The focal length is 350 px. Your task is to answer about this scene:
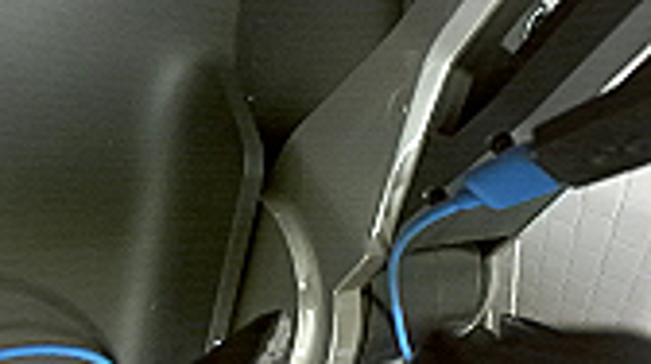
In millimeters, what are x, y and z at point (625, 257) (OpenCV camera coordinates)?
(857, 184, 968)

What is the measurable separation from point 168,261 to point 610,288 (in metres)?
1.314

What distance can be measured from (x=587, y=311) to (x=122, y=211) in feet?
4.727

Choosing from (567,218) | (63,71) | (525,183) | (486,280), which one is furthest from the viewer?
(567,218)

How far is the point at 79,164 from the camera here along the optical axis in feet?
0.502

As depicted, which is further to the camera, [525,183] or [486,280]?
[486,280]

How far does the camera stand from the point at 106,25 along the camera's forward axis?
148mm

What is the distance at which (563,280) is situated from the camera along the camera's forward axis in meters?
1.167

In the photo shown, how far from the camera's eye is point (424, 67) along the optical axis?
0.142 metres

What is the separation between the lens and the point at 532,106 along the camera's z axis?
12.0 cm

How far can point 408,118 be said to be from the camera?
141mm

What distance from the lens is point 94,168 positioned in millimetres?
157

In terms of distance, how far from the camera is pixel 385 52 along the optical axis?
15.3cm

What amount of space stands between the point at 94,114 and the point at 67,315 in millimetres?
94

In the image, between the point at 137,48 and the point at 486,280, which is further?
the point at 486,280

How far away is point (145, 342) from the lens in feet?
0.593

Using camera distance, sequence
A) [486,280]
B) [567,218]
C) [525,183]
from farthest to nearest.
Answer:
[567,218]
[486,280]
[525,183]

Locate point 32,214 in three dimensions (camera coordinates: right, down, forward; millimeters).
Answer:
(-122, 10, 146)

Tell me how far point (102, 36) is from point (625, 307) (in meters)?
1.398

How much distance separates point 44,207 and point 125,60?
7.3 cm

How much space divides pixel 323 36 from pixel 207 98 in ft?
0.429

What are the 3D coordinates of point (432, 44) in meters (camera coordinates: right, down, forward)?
(0.046, -0.060, 0.142)

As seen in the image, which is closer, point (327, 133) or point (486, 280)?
point (327, 133)
